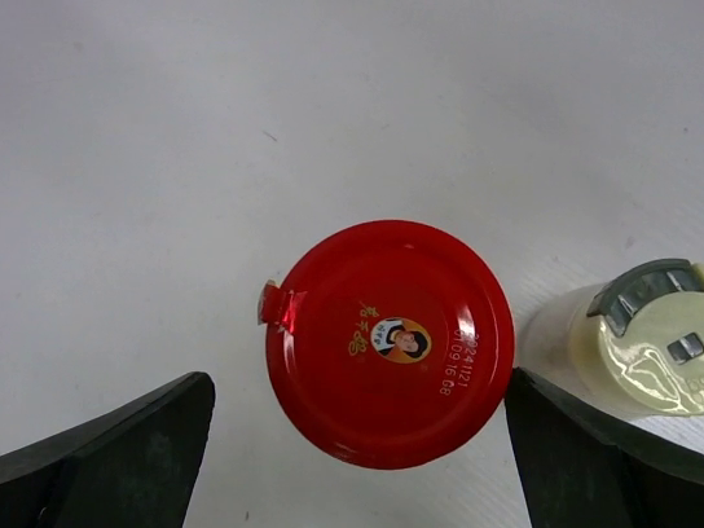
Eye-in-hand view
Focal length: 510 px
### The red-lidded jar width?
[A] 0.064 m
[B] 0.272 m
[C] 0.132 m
A

